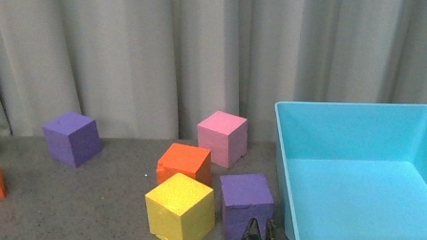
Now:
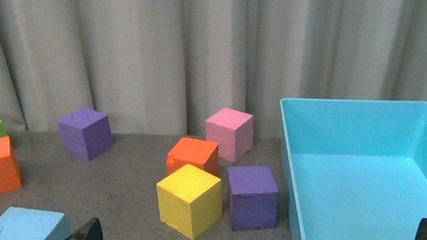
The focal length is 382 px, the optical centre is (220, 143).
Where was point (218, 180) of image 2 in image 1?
[210, 190]
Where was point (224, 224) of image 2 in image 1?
[216, 235]
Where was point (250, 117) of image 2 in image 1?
[244, 121]
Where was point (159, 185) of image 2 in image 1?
[148, 196]
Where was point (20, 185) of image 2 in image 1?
[3, 194]
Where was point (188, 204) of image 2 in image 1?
[179, 216]
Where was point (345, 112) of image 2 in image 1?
[342, 115]
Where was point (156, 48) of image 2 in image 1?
[145, 49]
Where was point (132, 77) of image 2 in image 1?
[120, 80]
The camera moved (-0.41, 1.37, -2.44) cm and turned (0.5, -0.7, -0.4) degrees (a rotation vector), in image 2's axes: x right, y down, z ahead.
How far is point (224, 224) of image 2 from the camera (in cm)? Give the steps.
Match in image 1: (216, 235)
Lens distortion: small
Corrected for the turn = (216, 235) rotated by (-0.5, 0.7, 0.4) degrees = (220, 239)
Parallax in y = 239 − 224 = 15 px
Pixels from centre = 239 − 143 = 96 px
Depth = (focal length × move down − pixels from centre × move ahead) / parallax = (382 × 1.37 − 96 × (-2.44)) / 15 = (523.34 − (-234.24)) / 15 = 757.58 / 15 = 50.5 cm
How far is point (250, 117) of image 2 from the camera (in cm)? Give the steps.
Match in image 1: (244, 121)
Lens distortion: small
Corrected for the turn = (244, 121) rotated by (-0.5, 0.7, 0.4) degrees = (249, 125)
Parallax in y = 125 − 117 = 8 px, too small to triangulate
Estimated depth ≈ 64.3 cm
